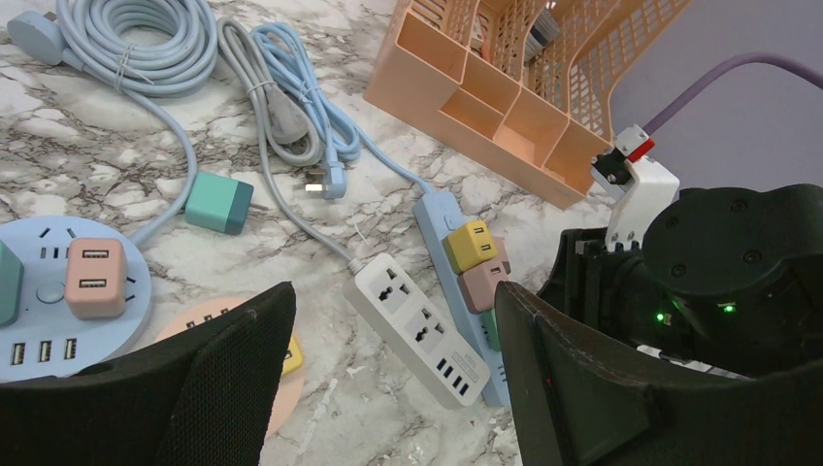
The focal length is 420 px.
Operator: With x increasing toward the image's left edge, which of the white power strip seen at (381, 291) or the teal plug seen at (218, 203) has the smaller x?
A. the white power strip B. the teal plug
Robot: A
Operator: If rows were numbered upward starting from the bottom edge, which of the teal plug or the white power strip would be in a higher-numbered row?
A. the white power strip B. the teal plug
Robot: B
Operator: Pushing the teal plug rightward: does that bring it nearer the image centre?
A. no B. yes
Robot: B
